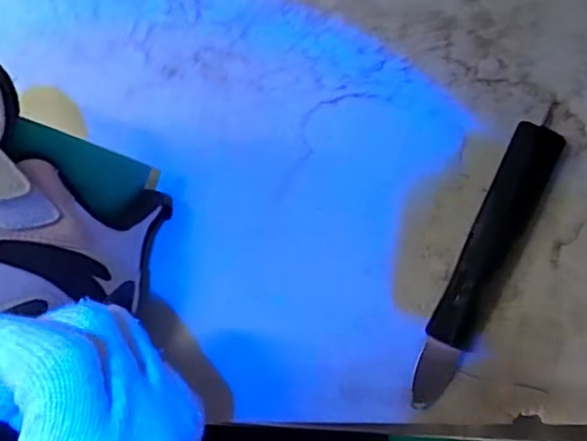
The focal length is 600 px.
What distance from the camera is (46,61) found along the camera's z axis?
0.349m

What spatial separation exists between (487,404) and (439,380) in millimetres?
32

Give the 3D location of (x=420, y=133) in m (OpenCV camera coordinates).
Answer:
(0.073, -0.049, 0.339)

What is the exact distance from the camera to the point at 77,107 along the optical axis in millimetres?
347

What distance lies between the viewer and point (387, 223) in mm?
337

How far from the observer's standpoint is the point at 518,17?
34.0cm

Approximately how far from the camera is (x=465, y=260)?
32.4 centimetres

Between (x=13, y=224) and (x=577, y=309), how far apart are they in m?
0.287

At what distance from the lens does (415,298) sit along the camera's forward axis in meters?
0.332

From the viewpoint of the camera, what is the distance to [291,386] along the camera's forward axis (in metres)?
0.327

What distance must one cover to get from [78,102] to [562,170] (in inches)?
10.62

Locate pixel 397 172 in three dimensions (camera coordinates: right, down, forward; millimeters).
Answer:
(60, -27, 339)

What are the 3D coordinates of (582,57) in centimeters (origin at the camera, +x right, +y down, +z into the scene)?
(16.6, -9.4, 33.5)

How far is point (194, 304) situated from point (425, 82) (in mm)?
179

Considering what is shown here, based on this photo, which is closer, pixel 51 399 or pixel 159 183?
pixel 51 399

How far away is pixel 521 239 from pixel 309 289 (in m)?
0.122

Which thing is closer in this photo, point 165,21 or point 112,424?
point 112,424

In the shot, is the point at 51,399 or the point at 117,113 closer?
the point at 51,399

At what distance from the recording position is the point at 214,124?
0.345 meters

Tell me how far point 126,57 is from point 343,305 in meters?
0.179

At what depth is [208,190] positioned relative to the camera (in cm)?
34.4
